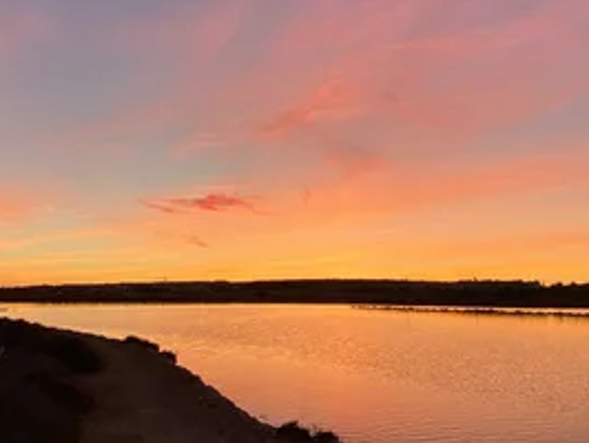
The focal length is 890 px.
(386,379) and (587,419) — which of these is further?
(386,379)

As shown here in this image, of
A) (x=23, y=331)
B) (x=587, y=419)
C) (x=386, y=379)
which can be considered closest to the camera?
(x=587, y=419)

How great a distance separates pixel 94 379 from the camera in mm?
42263

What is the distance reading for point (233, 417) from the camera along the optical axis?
96.1 feet

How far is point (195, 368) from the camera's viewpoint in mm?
53557

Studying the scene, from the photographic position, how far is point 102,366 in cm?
4789

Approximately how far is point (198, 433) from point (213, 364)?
29915 mm

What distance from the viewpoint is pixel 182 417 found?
1175 inches

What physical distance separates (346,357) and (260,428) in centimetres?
2820

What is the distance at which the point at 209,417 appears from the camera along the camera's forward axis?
2941 centimetres

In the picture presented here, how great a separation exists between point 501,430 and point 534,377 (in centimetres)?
1477

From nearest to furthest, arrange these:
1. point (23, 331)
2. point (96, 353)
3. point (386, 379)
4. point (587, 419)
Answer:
point (587, 419) → point (386, 379) → point (96, 353) → point (23, 331)

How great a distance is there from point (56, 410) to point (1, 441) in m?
6.23

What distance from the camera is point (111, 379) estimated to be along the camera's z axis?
42.0 m

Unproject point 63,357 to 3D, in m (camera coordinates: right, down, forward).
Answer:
(-12.62, 7.47, 49.22)

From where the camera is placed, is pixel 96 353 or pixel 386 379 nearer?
pixel 386 379

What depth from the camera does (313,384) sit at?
42.8 m

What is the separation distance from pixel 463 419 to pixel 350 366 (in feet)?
66.3

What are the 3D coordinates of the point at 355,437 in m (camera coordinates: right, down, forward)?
(1.93, 6.80, 28.03)

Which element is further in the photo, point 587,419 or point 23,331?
point 23,331

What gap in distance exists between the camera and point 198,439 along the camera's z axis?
25619 millimetres

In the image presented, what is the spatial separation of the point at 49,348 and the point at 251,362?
12.6 metres

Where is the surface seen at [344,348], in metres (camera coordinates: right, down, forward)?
(3.51, 8.94, 62.29)
